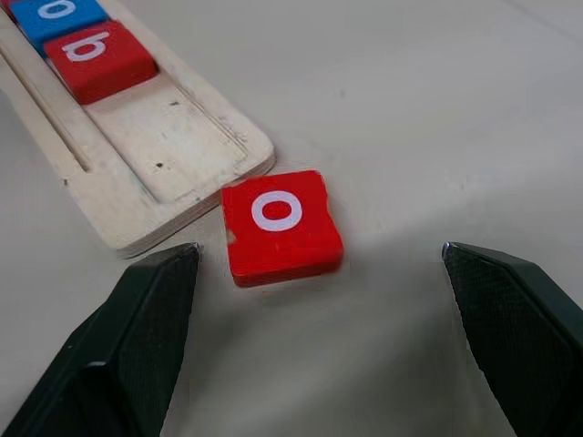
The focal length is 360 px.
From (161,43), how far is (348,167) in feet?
0.302

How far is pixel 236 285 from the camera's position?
0.320 feet

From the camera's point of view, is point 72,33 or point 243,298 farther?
point 72,33

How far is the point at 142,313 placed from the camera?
0.216 ft

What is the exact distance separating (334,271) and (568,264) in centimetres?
6.8

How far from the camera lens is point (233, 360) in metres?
0.090

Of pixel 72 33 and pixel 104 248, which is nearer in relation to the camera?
pixel 104 248

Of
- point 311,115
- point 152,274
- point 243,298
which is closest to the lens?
point 152,274

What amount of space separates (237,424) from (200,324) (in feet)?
0.084

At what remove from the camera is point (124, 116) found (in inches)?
5.14

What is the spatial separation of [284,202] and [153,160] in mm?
49

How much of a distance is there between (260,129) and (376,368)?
3.41 inches

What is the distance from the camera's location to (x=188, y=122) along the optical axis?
0.130m

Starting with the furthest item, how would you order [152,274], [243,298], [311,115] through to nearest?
[311,115]
[243,298]
[152,274]

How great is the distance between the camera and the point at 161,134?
12.7 centimetres

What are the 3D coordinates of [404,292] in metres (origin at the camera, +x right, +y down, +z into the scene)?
(0.033, 0.021, 0.099)

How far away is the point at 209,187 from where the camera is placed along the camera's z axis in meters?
0.111

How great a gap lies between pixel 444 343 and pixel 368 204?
45 millimetres

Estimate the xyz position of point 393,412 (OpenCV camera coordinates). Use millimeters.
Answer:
(25, 46, 84)

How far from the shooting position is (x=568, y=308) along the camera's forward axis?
64 mm

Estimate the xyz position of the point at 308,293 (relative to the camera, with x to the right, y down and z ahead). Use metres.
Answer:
(0.006, 0.021, 0.099)

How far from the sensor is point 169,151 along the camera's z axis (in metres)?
0.123
